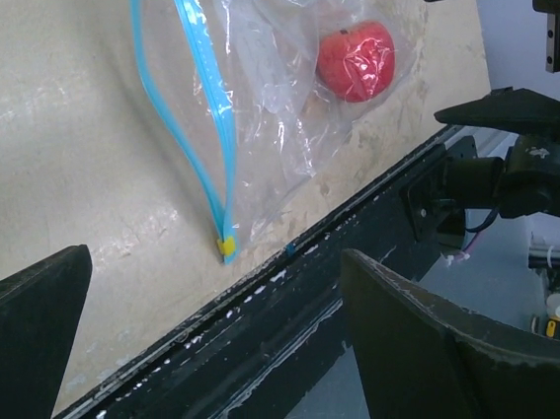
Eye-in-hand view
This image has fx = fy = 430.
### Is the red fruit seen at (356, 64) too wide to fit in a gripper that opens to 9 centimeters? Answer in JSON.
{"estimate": false}

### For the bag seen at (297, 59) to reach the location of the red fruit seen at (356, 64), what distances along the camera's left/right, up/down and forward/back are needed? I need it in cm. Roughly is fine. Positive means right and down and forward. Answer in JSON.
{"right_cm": 5, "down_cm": 1, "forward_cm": -2}

